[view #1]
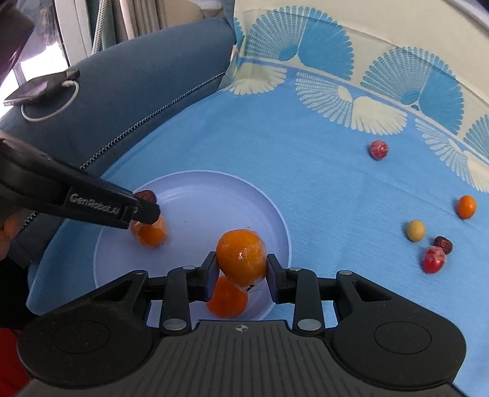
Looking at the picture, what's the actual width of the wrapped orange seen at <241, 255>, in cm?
2.9 cm.
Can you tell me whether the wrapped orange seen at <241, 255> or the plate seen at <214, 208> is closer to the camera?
The wrapped orange.
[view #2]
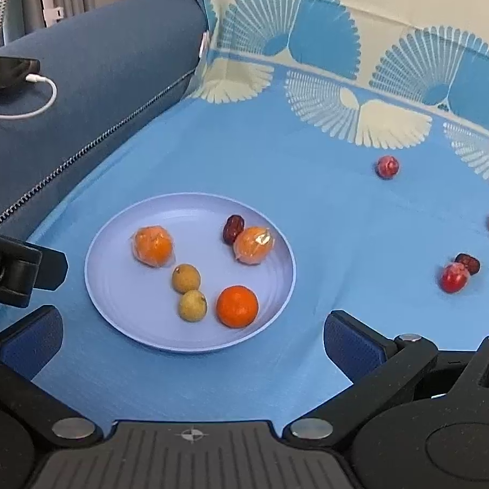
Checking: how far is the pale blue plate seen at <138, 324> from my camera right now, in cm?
34.2 cm.
